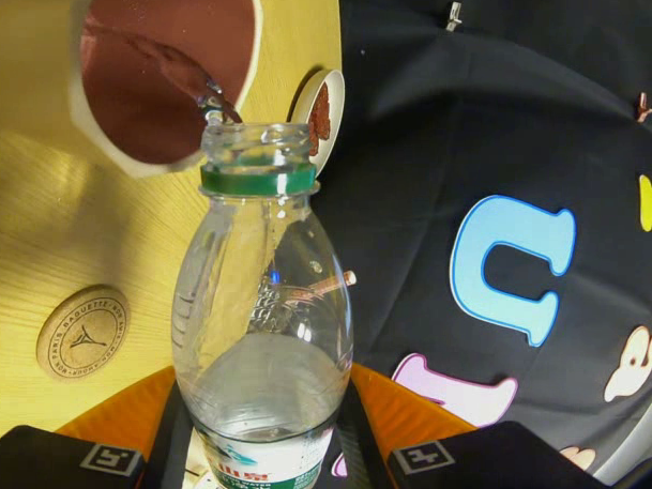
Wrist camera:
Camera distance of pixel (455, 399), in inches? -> 22.8
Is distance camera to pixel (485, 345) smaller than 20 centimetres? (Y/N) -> N.
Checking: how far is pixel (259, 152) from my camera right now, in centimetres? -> 8.3
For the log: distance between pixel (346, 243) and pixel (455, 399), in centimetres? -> 41.6
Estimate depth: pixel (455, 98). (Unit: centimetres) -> 79.0
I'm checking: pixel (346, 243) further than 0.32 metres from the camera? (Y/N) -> Y.
